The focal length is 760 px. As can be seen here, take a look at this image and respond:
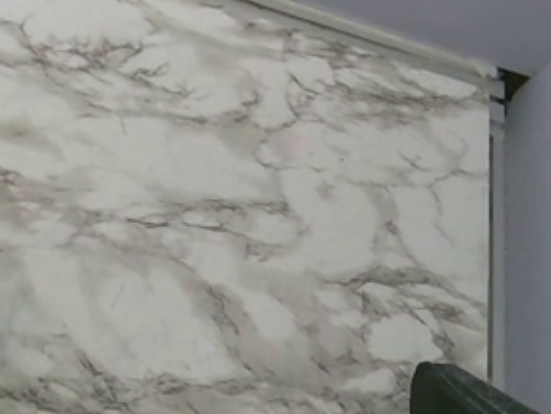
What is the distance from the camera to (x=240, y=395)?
1.653 feet

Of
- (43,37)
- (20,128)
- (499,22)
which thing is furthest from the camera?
(499,22)

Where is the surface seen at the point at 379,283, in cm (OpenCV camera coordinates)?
(7.9, 5.9, 58.3)

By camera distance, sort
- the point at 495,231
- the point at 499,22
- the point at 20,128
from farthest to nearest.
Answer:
the point at 499,22 → the point at 495,231 → the point at 20,128

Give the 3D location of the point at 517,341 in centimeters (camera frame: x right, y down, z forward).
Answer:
(19.4, 10.9, 61.9)

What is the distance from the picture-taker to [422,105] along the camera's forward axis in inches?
27.29

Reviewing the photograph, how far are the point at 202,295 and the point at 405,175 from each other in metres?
0.21

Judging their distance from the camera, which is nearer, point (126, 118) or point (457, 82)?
point (126, 118)

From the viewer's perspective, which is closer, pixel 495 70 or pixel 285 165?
pixel 285 165

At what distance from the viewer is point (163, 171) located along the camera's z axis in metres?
0.58

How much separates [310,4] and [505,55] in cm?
19.1

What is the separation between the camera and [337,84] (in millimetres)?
676

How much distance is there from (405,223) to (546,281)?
124mm

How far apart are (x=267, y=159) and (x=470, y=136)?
7.71 inches

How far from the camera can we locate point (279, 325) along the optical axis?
0.54m

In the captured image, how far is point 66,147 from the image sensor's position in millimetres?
560

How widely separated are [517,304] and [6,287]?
1.320ft

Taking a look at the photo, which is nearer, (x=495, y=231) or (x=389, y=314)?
(x=389, y=314)

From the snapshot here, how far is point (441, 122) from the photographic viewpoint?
689mm

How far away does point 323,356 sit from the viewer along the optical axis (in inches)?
21.14

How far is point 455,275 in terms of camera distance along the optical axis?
60.9cm

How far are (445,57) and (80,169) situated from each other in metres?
0.37

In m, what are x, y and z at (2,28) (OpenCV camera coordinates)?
(-0.214, -0.140, 0.598)
